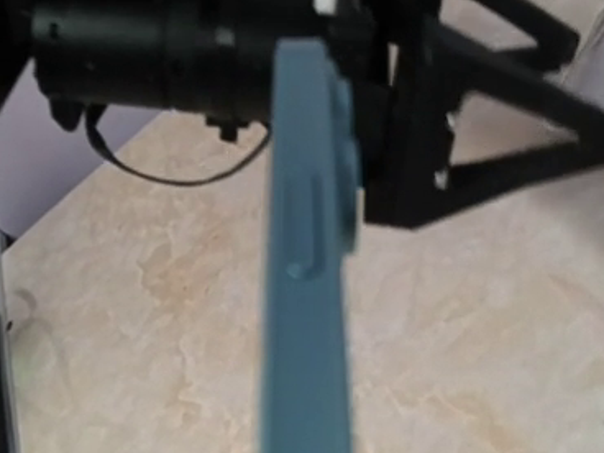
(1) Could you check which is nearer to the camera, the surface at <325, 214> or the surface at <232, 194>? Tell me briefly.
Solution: The surface at <325, 214> is closer.
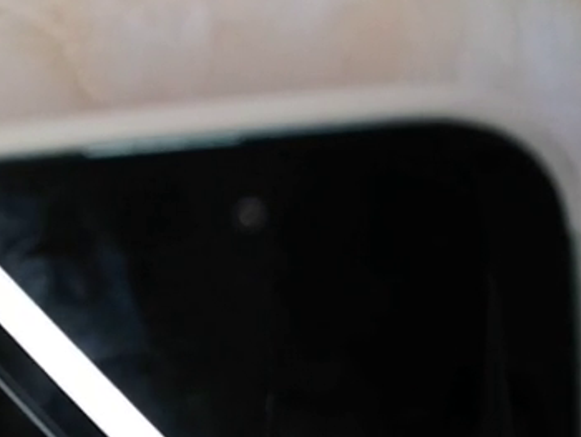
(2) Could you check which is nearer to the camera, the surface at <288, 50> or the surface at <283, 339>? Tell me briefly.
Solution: The surface at <283, 339> is closer.
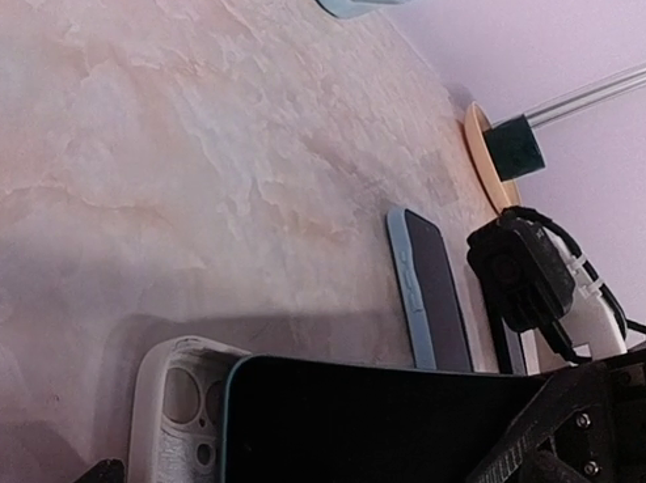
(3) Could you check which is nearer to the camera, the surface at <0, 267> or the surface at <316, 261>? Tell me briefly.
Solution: The surface at <0, 267> is closer.
